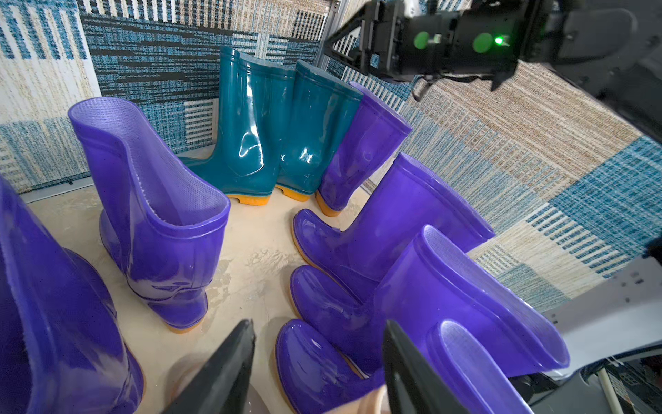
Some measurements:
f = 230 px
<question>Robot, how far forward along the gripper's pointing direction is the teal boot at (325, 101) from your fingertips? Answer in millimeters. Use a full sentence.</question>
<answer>Moving straight along its axis, the tool tip reaches the level of the teal boot at (325, 101) after 439 mm.</answer>
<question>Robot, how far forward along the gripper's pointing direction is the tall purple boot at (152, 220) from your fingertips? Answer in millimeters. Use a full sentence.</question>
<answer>Moving straight along its axis, the tool tip reaches the level of the tall purple boot at (152, 220) after 71 mm.</answer>
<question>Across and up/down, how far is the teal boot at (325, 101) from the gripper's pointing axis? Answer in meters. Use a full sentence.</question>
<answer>The in-plane displacement from the gripper axis to the teal boot at (325, 101) amounts to 0.011 m right and 0.045 m up.</answer>
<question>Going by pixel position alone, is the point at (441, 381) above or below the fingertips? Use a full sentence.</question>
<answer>The point at (441, 381) appears below the fingertips in the frame.</answer>
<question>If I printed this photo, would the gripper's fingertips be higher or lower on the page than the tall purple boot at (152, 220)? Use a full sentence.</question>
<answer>In the photo, the gripper's fingertips appear lower than the tall purple boot at (152, 220).</answer>
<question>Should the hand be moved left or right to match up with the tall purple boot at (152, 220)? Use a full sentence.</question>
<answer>To grasp the tall purple boot at (152, 220), the jaws have to slide left.</answer>
